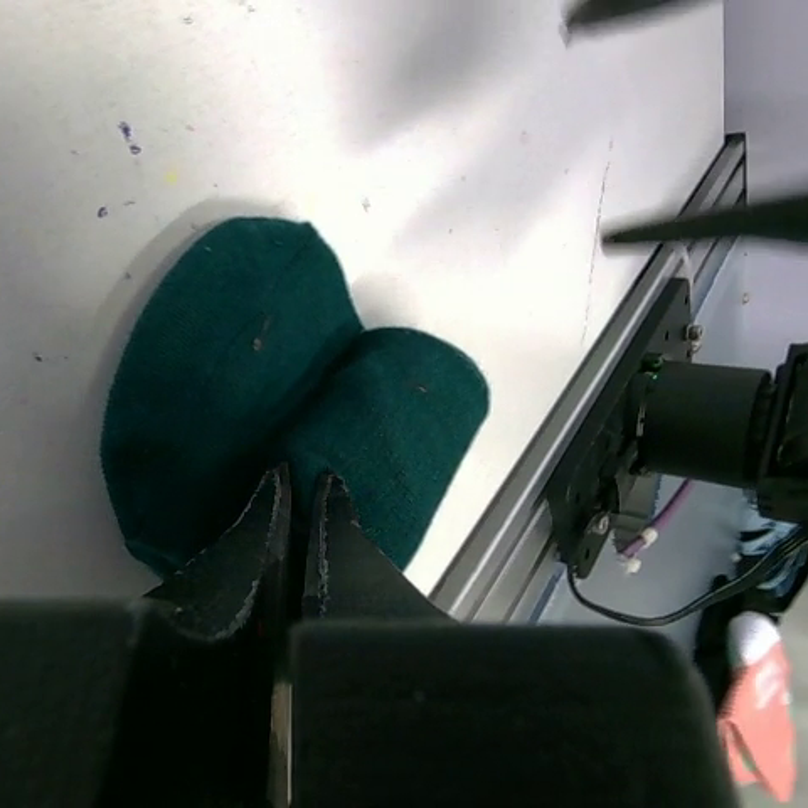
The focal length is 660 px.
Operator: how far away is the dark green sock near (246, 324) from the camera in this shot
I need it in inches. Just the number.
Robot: 5.7
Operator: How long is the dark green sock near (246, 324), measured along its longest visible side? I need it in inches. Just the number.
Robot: 3.2
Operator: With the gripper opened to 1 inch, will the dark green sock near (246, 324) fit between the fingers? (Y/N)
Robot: N
